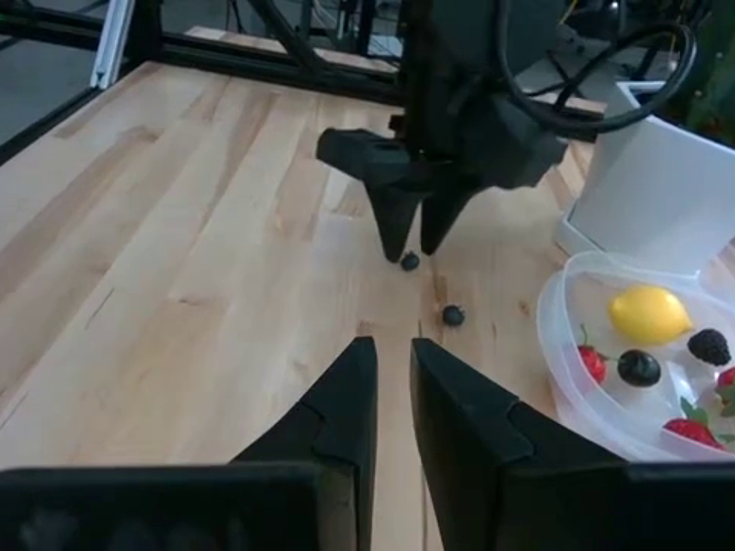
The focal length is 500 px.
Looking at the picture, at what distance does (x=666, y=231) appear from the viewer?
392mm

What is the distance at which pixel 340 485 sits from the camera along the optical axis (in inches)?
1.46

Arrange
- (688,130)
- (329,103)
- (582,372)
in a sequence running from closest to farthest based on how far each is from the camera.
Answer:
(582,372)
(688,130)
(329,103)

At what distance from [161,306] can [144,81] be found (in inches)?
15.47

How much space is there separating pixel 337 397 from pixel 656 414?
12.61 inches

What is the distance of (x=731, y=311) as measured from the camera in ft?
1.355

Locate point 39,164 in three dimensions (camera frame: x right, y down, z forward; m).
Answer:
(-0.284, -0.096, 0.424)

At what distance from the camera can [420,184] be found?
0.337m

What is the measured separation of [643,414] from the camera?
1.058ft

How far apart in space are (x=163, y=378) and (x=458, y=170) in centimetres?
22.6

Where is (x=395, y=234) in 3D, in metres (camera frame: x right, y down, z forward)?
(0.020, -0.029, 0.366)

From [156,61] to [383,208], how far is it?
1.552ft

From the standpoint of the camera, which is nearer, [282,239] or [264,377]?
[264,377]

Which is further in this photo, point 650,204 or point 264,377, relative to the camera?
point 650,204

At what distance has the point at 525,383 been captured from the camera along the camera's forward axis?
331mm

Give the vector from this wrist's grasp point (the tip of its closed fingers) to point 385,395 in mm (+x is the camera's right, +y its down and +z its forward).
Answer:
(2, 54, 194)

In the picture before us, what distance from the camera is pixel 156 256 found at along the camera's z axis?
362mm

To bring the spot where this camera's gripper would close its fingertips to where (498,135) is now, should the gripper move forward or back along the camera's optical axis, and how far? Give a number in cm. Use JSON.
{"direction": "forward", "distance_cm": 19.2}

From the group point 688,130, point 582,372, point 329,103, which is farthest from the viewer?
point 329,103

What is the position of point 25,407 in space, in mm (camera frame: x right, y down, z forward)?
(-179, 69, 256)

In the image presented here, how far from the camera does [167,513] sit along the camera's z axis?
0.117ft

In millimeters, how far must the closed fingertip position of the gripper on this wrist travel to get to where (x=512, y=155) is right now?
229

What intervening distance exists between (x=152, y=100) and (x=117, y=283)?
311 millimetres

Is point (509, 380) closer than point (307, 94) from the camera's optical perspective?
Yes

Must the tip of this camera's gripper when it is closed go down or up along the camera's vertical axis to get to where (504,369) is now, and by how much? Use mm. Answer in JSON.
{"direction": "down", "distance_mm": 44}

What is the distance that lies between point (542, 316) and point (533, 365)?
36 millimetres

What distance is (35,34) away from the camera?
0.644 m
